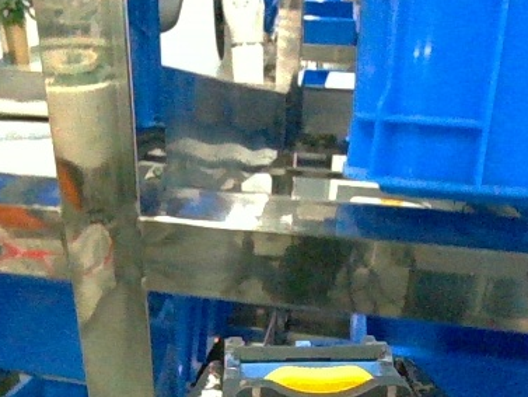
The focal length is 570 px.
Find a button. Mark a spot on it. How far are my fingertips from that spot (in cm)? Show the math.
Where the fingertips would meet: at (309, 377), depth ≈ 10.0 cm
Button: at (300, 379), depth ≈ 8.5 cm
Ahead = object depth − fingertip depth = 8.5 − 10.0 = -1.5 cm
Right of the fingertips ≈ -0.3 cm
Down from the fingertips ≈ -0.3 cm
Distance = √(ahead² + right² + down²) = √((-1.5)² + (-0.3)² + (-0.3)²) = 1.6 cm
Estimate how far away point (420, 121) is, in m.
0.199
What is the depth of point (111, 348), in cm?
27.6
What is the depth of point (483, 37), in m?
0.192
